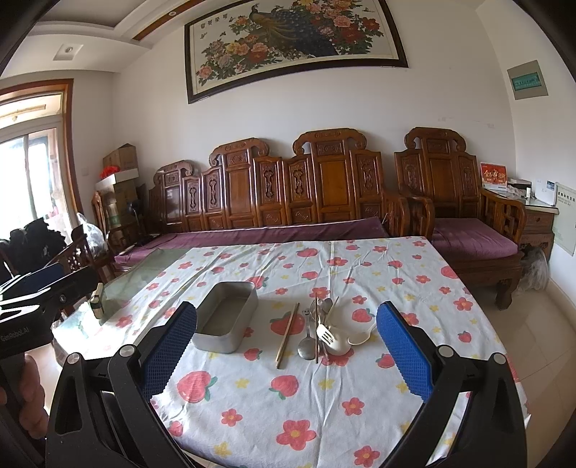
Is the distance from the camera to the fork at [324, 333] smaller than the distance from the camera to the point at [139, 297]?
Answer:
Yep.
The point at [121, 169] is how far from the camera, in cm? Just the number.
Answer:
168.0
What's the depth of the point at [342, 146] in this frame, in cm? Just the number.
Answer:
138.8
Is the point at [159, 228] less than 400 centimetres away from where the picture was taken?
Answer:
Yep.
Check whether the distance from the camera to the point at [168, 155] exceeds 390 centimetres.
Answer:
Nope.
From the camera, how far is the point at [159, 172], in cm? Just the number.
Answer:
181.0
